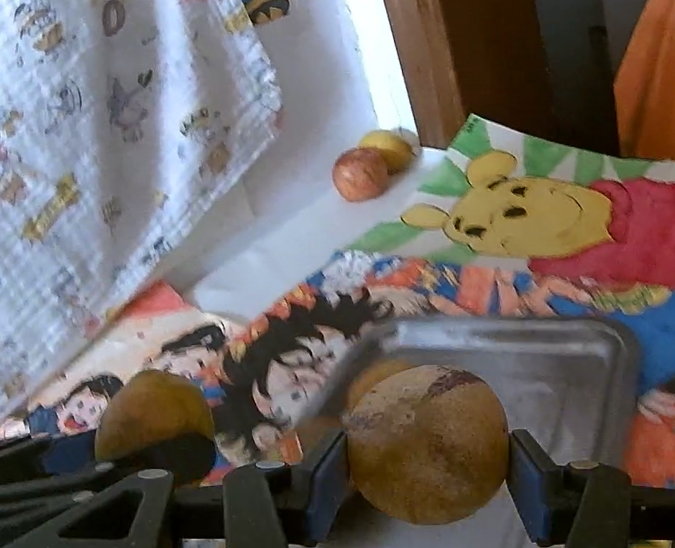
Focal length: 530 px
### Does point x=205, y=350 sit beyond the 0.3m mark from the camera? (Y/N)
Y

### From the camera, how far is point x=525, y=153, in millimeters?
568mm

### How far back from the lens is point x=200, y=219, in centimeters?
57.1cm

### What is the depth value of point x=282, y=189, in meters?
0.634m

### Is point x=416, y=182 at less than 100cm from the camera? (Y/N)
Y

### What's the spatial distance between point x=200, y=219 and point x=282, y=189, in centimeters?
11.1cm

